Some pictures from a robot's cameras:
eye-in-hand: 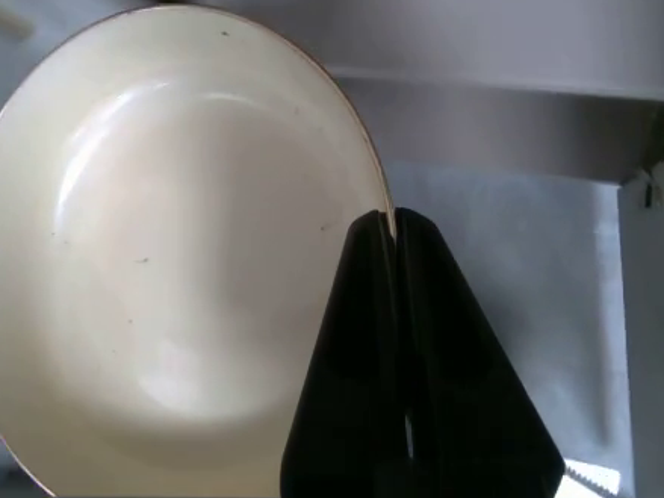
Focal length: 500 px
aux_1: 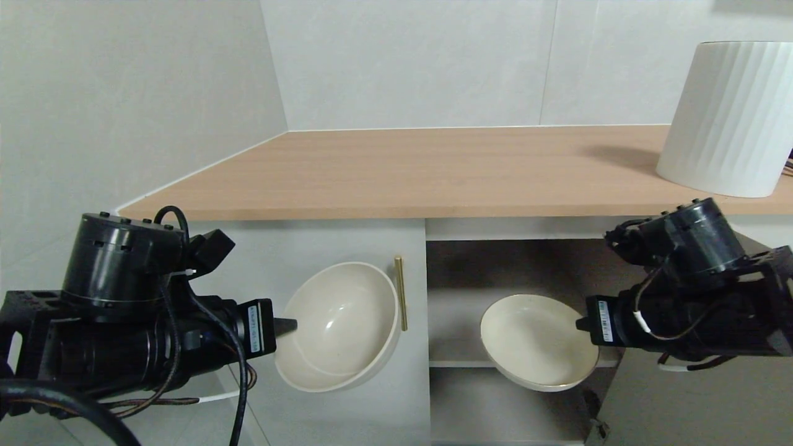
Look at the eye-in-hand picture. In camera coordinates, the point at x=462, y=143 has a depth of 64.4 cm.
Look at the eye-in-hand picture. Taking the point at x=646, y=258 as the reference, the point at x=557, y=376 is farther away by 21.0 cm.
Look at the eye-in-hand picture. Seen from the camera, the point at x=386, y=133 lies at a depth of 66.9 cm.
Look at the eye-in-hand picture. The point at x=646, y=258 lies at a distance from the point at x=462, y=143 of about 26.3 cm.
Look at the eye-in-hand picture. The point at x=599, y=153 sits 59.1 cm from the camera.
